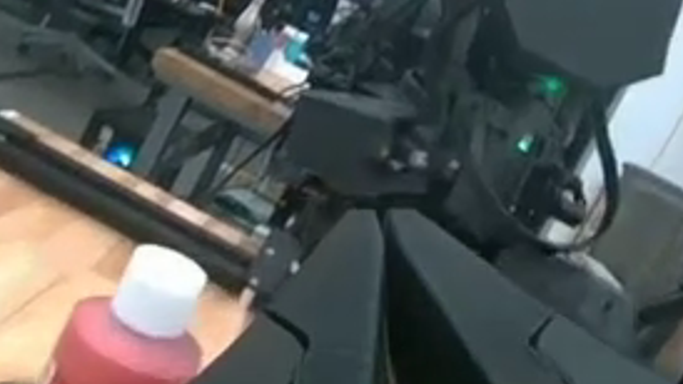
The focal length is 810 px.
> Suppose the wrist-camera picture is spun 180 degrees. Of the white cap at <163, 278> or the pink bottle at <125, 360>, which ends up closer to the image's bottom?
The white cap
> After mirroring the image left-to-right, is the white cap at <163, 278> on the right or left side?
Right
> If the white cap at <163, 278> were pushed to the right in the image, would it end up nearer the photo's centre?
Yes
